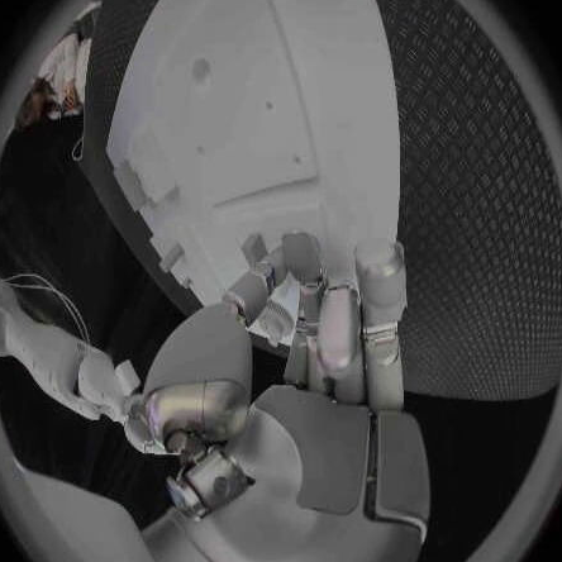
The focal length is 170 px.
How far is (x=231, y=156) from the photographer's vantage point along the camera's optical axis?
10.8 centimetres

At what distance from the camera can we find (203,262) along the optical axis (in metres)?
0.222

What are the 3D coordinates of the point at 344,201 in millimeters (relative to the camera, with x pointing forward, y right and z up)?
(103, 41, 41)

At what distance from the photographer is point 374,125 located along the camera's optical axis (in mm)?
69

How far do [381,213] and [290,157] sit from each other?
0.204 feet

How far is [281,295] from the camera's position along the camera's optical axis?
19.9 cm

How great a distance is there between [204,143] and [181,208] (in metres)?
0.095

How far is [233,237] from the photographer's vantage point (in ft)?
0.543

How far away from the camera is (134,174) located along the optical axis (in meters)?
0.159

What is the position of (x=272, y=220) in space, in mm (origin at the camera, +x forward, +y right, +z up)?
(128, -6, 36)

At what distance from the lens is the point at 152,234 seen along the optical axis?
0.920ft

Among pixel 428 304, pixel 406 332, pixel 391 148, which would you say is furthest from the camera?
pixel 406 332

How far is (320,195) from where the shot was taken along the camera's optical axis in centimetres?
10.8

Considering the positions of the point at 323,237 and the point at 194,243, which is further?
the point at 194,243

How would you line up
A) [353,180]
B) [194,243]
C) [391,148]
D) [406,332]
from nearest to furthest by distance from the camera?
1. [391,148]
2. [353,180]
3. [406,332]
4. [194,243]

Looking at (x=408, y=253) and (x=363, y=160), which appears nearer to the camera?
(x=363, y=160)

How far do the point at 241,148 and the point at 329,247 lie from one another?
0.086 m

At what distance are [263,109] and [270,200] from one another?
0.055 metres

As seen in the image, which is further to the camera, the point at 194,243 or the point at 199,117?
the point at 194,243

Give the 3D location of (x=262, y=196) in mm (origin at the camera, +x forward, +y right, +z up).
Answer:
(128, -14, 52)

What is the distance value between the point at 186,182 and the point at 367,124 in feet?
0.529

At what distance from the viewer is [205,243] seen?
0.202m

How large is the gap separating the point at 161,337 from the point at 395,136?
1374 millimetres
